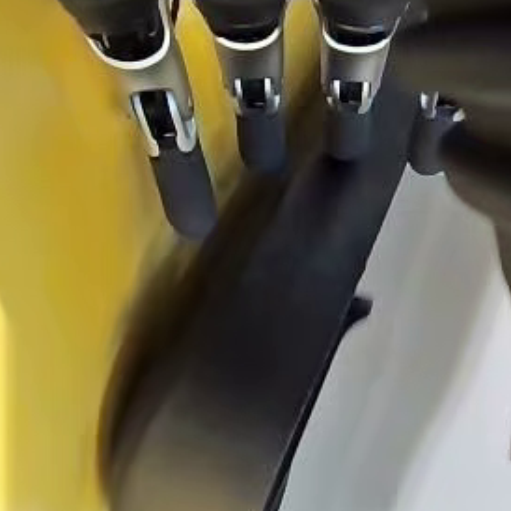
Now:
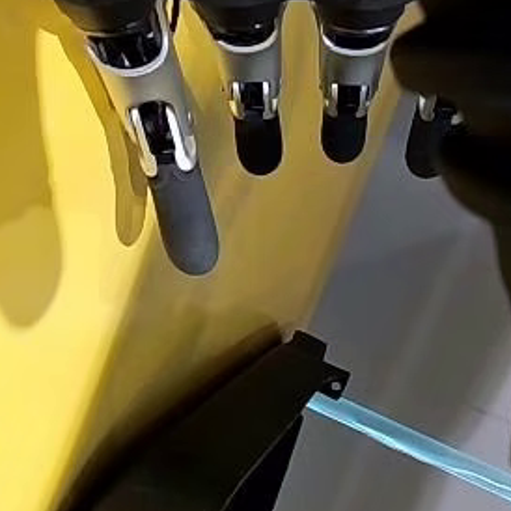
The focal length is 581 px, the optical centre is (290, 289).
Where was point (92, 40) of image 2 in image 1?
on the gripper
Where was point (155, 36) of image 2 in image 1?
on the gripper
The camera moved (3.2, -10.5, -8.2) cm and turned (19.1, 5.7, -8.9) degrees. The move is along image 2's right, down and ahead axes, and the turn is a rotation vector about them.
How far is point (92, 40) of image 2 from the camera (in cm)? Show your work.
Same point in image 1: it moves with the camera, so can't triangulate
Depth ≈ 10.6 cm
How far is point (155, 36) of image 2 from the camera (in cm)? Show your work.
Same point in image 1: it moves with the camera, so can't triangulate
Depth ≈ 11.0 cm
